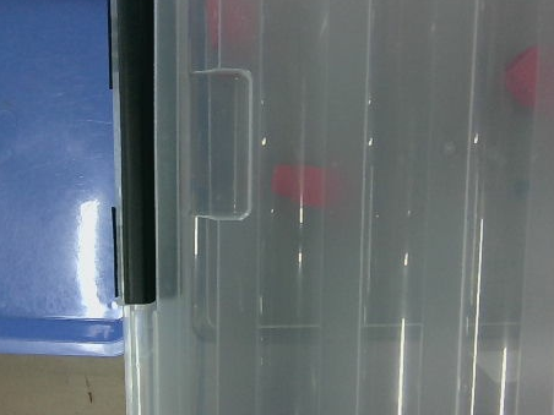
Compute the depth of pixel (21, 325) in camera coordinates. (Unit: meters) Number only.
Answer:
0.48
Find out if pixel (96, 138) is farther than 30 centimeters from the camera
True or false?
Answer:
true
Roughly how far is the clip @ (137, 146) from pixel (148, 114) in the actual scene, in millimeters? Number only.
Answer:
19
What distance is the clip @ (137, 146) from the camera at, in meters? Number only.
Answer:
0.31
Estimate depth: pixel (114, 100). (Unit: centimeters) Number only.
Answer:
32
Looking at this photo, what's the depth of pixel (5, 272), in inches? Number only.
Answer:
19
